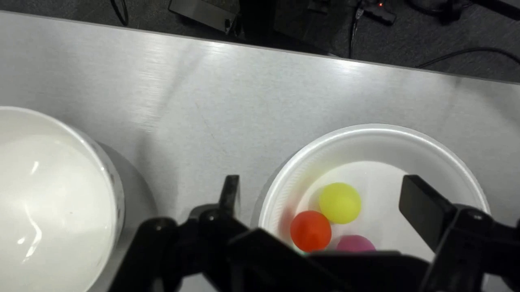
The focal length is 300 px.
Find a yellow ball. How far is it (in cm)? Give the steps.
Location: (341, 202)
Endpoints: (318, 203), (361, 203)
Span in the image = 361 - 318 = 43 px
Actual span ≈ 3.9 cm
Depth = focal length · actual span / span in the image = 300 · 3.9 / 43 = 27.2 cm
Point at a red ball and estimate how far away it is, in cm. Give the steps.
Location: (310, 231)
Endpoints: (290, 232), (331, 229)
Span in the image = √((331 - 290)² + (232 - 229)²) = 41 px
Actual span ≈ 3.8 cm
Depth = focal length · actual span / span in the image = 300 · 3.8 / 41 = 27.8 cm
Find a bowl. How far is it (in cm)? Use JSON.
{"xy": [49, 194], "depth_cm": 30.1}
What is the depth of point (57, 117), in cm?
31.0
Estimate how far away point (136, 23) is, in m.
1.04
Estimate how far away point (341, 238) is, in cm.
30.8
